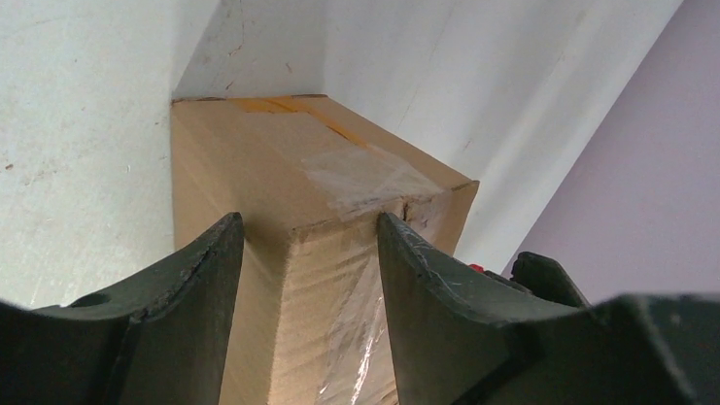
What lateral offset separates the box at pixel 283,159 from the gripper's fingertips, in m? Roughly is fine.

left: 0.01 m

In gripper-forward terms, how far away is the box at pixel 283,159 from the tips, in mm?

31 mm

